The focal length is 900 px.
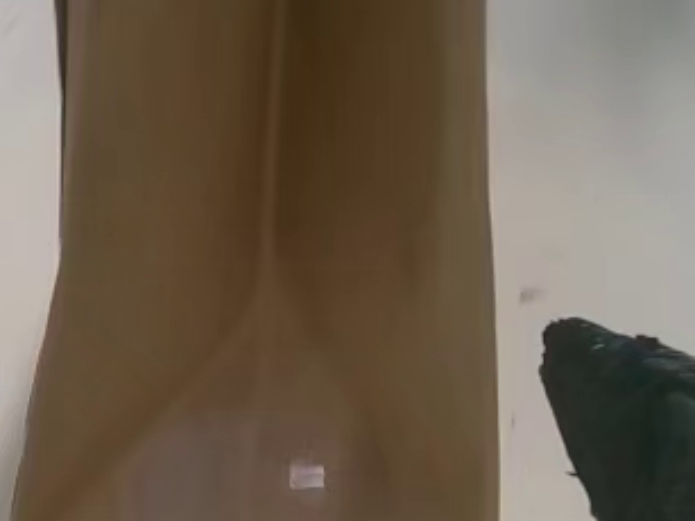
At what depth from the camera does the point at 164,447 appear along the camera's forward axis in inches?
7.91

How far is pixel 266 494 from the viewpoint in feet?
0.656

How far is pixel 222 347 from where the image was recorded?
20.4cm

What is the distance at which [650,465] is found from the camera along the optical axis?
8.4 cm

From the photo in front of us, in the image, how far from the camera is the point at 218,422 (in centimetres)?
20.7

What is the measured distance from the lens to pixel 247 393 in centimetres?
21.0

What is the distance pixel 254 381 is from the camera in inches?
8.30
